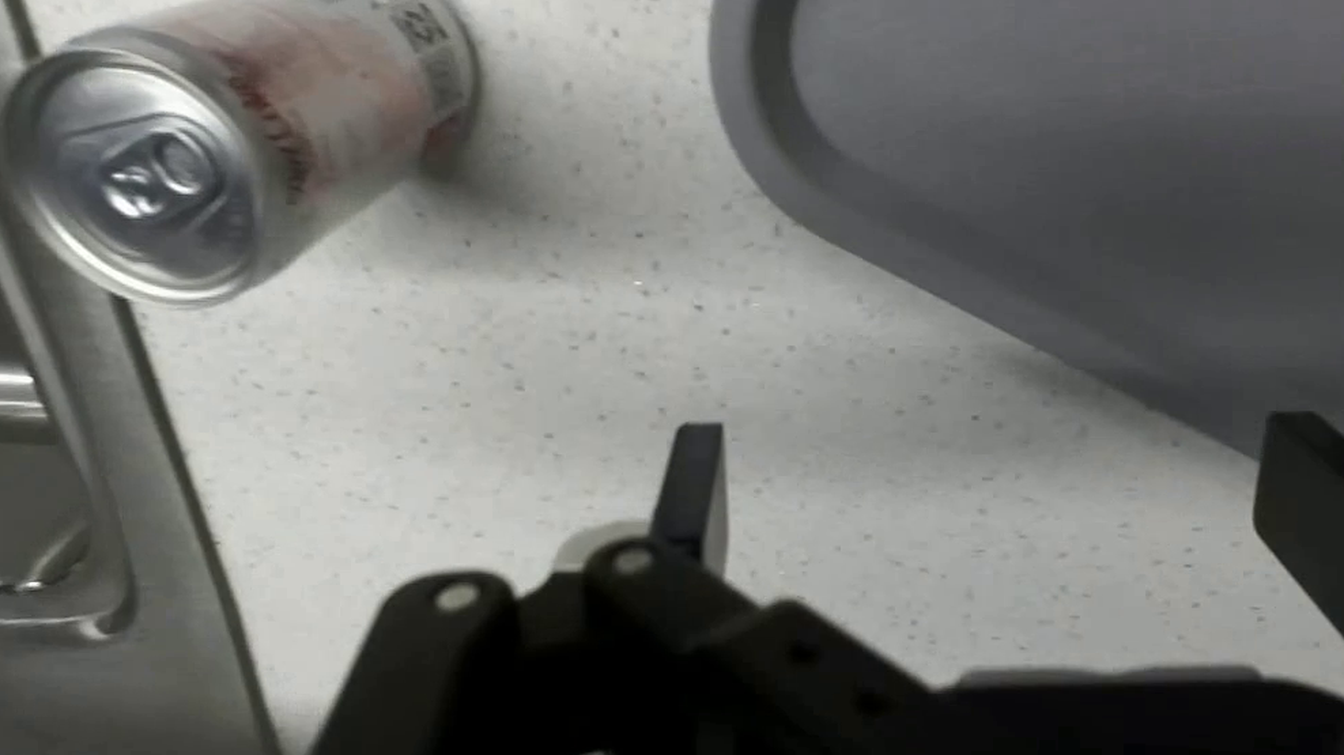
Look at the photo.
**What is the true length of the grey can, not its size in pixels in mm? A rough figure will do. Digits only.**
111

**Let me know the depth of the grey can. I need it in mm. A rough figure will do. Digits only.**
193

**Depth reading at the tray in mm? A rough figure will do. Digits only.**
269

**Not the length, the width: how wide is the grey can in mm? A rough figure will do. Digits only.**
58

